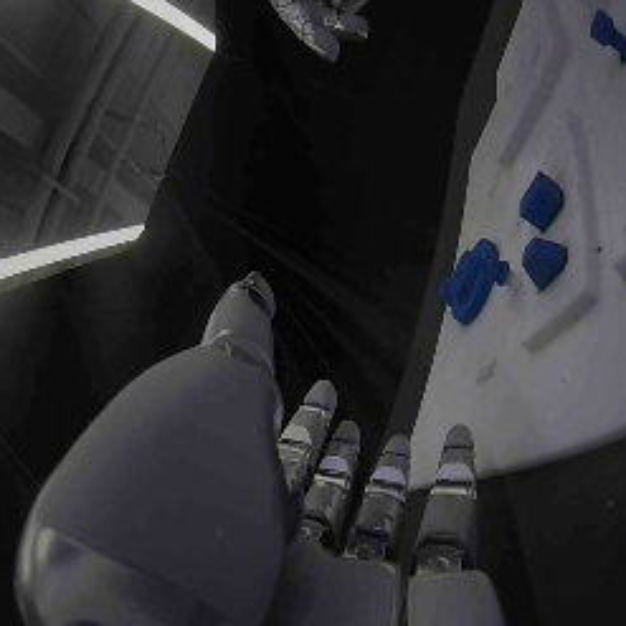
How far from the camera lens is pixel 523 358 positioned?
160 mm

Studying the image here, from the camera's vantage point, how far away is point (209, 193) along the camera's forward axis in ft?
4.486

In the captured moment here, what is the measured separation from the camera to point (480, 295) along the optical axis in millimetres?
230

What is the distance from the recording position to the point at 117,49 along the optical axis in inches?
70.21

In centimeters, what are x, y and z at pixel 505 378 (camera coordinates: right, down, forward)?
(10.2, 2.6, 17.0)

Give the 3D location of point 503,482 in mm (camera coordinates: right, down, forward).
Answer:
(92, 60, 145)

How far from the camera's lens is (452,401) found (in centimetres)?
22.7

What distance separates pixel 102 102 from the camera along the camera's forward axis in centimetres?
179.2

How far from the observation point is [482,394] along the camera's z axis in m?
0.189

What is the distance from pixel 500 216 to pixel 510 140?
49mm

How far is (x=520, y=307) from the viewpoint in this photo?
0.179m

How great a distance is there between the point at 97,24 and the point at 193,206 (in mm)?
1563

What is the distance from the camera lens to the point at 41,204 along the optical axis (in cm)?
169.3

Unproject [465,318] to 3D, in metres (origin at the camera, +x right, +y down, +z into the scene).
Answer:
(0.111, 0.002, 0.244)
